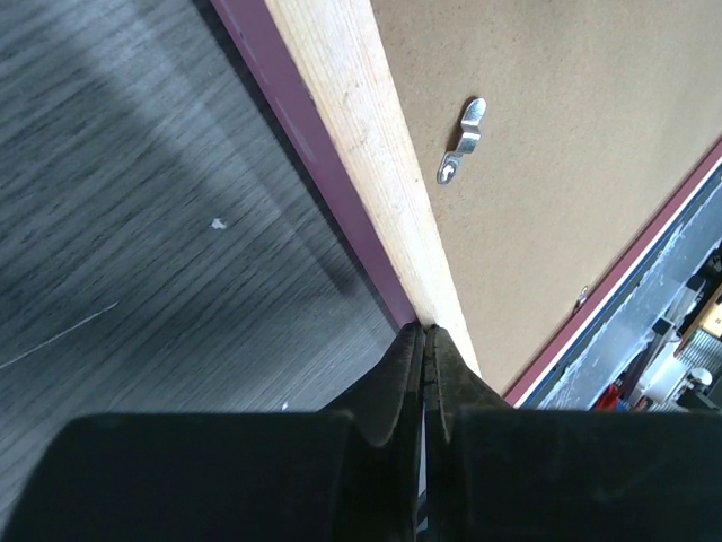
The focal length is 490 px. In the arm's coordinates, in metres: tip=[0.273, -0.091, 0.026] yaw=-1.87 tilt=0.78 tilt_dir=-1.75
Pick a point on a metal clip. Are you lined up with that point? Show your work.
Metal clip: pixel (473, 113)
Going straight down, the gripper lands at: (383, 302)
Gap right in the picture ≈ 0.028 m
Gap up in the picture ≈ 0.059 m
Picture right, in the arm's axes = (cos(yaw), sin(yaw)) = (cos(-1.87), sin(-1.87)) = (-0.295, -0.956)
Picture up, in the arm's axes = (-sin(yaw), cos(yaw)) = (0.956, -0.295)
Move = gap right × picture right + gap up × picture up = 0.028 × (-0.295, -0.956) + 0.059 × (0.956, -0.295) = (0.048, -0.044) m
Goal = tip + move = (0.273, -0.091) + (0.048, -0.044) = (0.321, -0.135) m
Length of the move = √(0.048² + (-0.044)²) = 0.065 m
Lined up (within 0.02 m)? 0.065 ≥ 0.02, so no
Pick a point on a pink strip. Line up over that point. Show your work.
Pink strip: pixel (522, 386)
Going straight down, the gripper lands at: (383, 302)
Gap right in the picture ≈ 0.091 m
Gap up in the picture ≈ -0.140 m
Picture right, in the arm's axes = (cos(yaw), sin(yaw)) = (cos(-1.87), sin(-1.87)) = (-0.295, -0.956)
Picture up, in the arm's axes = (-sin(yaw), cos(yaw)) = (0.956, -0.295)
Move = gap right × picture right + gap up × picture up = 0.091 × (-0.295, -0.956) + (-0.140) × (0.956, -0.295) = (-0.161, -0.046) m
Goal = tip + move = (0.273, -0.091) + (-0.161, -0.046) = (0.112, -0.137) m
Length of the move = √((-0.161)² + (-0.046)²) = 0.167 m
Already lined up (within 0.02 m)? 0.167 ≥ 0.02, so no
